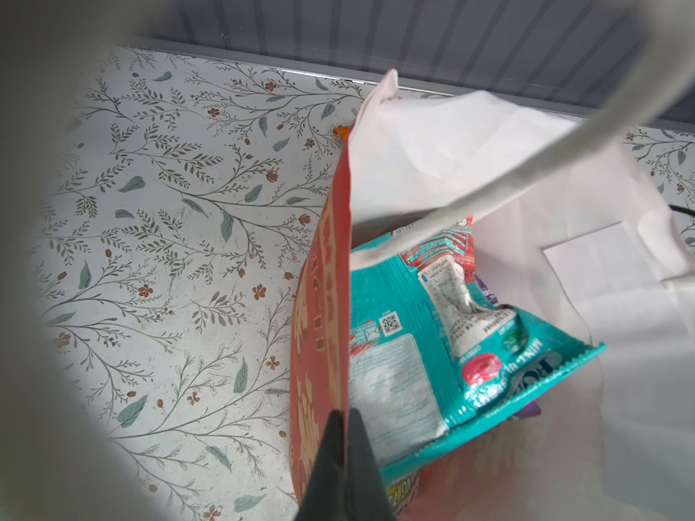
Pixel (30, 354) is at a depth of 300 millimeters.
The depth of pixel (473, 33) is 435 millimeters.
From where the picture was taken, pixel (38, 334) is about 305 millimeters away.
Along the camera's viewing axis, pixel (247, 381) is 320 millimeters out.
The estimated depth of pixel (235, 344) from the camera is 329 millimeters.
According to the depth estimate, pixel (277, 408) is 317 millimeters from the camera.
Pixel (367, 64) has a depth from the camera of 488 millimeters.
